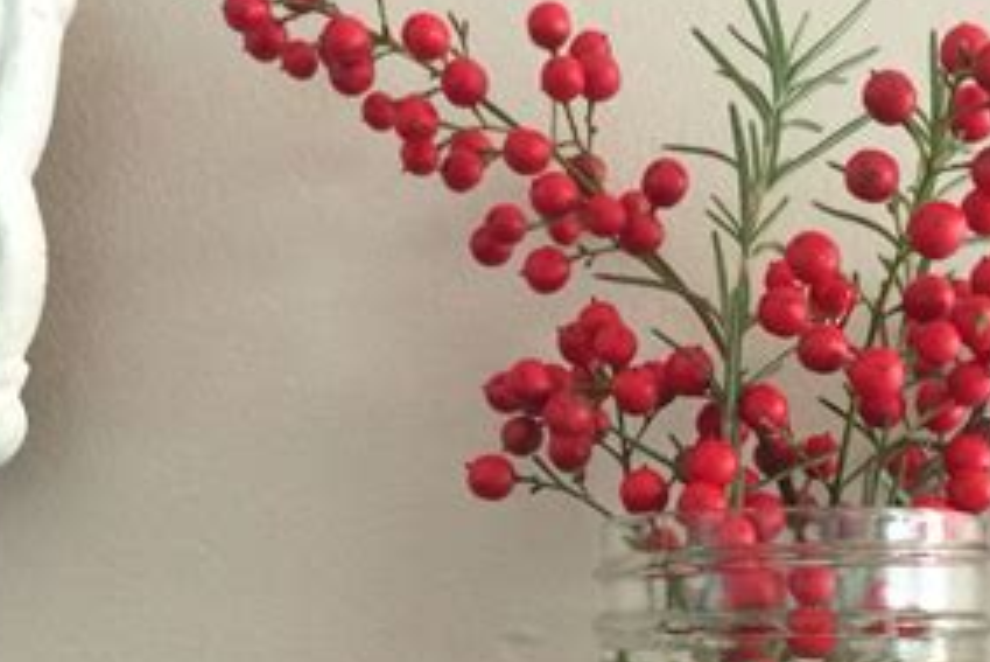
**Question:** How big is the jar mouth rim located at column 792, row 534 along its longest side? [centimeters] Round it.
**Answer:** Roughly 6 cm.

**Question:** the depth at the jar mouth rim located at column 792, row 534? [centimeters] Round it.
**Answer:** Roughly 48 cm.

